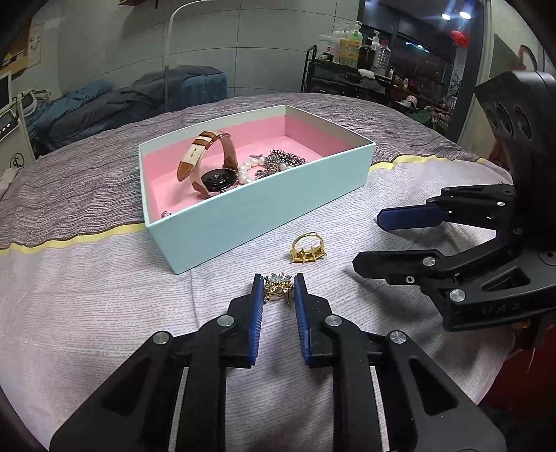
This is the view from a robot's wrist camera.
pixel [408, 175] depth (from camera)	22 cm
pixel [110, 111] depth (from camera)	66 cm
Euclidean distance pixel [348, 312] to pixel [276, 355]	5 cm
camera distance difference pixel [170, 267] vs pixel [276, 355]	4 cm
pixel [348, 312] z distance from camera	12 cm
depth of pixel [251, 378]	9 cm
